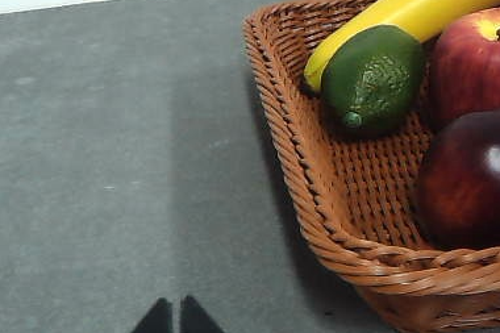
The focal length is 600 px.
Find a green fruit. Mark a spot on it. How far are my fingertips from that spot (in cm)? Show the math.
Where the fingertips would meet: pixel (181, 315), depth ≈ 12.3 cm
Green fruit: pixel (373, 78), depth ≈ 33.7 cm
Ahead = object depth - fingertip depth = 33.7 - 12.3 = 21.4 cm
Right of the fingertips ≈ 10.9 cm
Down from the fingertips ≈ -8.2 cm
Total distance = √(ahead² + right² + down²) = √(21.4² + 10.9² + (-8.2)²) = 25.4 cm
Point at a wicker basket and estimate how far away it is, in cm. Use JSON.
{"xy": [349, 187], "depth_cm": 32.8}
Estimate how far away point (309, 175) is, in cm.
25.3
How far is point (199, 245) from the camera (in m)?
0.319
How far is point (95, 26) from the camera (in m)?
0.648
